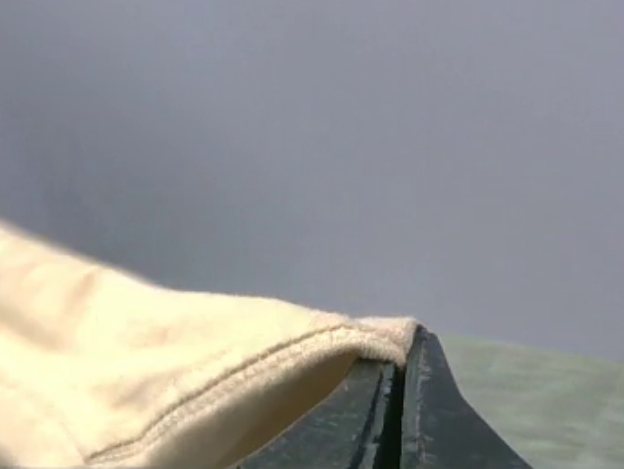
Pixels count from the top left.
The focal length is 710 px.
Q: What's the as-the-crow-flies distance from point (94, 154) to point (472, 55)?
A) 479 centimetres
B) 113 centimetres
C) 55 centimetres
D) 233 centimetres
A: C
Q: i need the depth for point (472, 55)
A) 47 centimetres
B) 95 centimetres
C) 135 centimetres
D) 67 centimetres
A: D
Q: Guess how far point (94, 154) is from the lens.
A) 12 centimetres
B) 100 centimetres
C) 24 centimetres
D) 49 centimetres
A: B
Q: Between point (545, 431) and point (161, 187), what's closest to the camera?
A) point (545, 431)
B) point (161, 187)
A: A
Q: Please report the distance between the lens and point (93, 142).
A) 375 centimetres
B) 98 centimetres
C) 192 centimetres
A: B
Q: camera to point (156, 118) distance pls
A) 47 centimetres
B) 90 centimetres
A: B
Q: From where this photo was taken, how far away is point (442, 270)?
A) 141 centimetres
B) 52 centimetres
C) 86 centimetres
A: C
